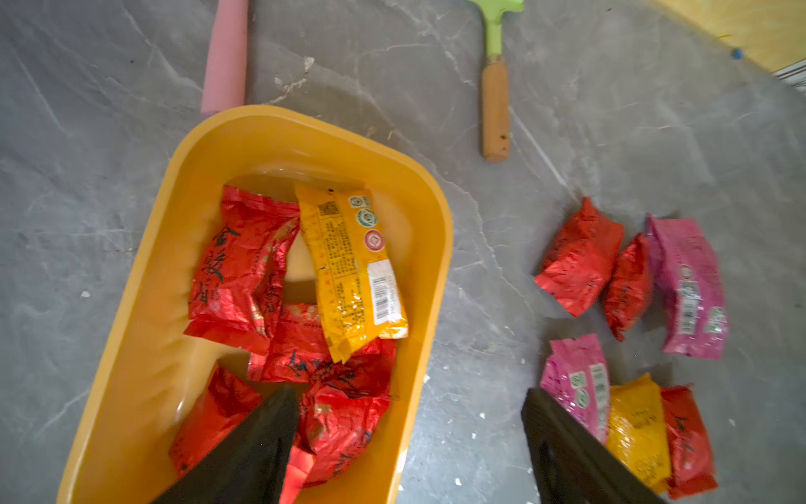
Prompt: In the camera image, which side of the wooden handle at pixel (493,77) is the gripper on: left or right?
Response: Left

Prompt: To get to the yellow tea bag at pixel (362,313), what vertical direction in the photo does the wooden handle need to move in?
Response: Down

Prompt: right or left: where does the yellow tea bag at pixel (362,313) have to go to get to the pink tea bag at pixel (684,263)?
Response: Right

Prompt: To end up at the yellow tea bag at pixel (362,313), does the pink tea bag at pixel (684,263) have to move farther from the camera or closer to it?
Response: Closer

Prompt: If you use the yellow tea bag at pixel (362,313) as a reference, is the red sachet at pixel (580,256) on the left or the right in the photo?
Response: Right

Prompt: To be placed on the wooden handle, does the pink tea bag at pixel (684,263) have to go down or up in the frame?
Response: Up

